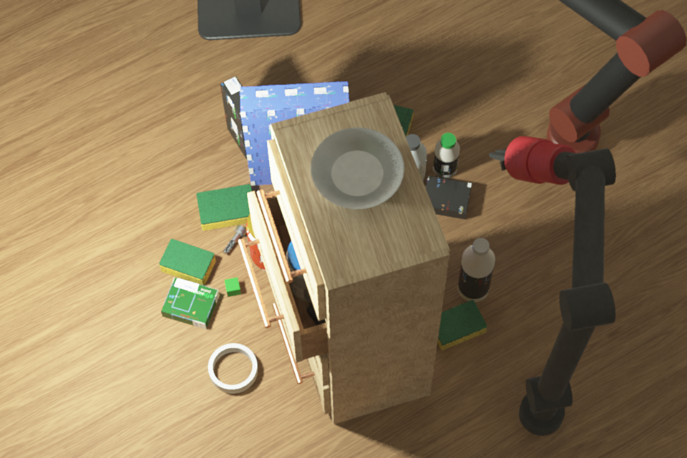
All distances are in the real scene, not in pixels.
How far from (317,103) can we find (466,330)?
0.514 m

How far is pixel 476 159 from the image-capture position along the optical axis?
2.823 meters

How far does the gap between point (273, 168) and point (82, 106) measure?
0.837m

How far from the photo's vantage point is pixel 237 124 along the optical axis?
2740mm

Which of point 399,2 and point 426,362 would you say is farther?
point 399,2

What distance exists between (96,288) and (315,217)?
0.768m

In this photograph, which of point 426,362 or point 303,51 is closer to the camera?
point 426,362

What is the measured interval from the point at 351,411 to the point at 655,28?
870 mm

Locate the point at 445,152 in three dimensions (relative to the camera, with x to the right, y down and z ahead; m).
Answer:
(0.200, -0.150, 2.724)

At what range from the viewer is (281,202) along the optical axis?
222.1 centimetres

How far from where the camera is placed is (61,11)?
2.998m

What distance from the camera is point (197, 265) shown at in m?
2.682

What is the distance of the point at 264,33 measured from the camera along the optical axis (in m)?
2.955

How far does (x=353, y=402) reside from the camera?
2501mm

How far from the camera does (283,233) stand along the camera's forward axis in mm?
2403

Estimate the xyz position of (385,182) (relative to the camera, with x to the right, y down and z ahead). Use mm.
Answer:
(64, -70, 2103)

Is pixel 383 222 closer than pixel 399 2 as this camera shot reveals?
Yes

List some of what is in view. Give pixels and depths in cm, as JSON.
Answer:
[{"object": "sponge", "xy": [187, 262], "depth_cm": 268.5}]
